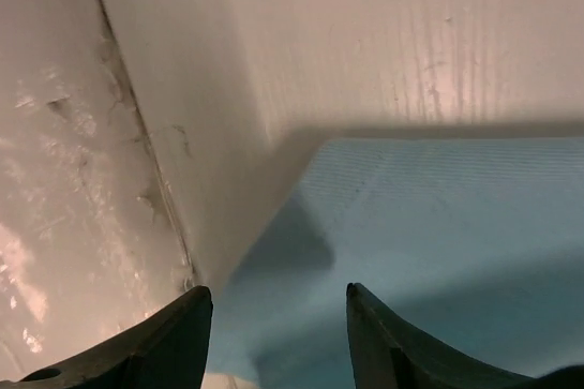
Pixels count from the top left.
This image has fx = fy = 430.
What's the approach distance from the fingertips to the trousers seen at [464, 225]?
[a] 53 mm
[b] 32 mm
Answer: b
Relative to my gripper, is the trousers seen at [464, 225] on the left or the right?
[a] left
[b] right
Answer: b
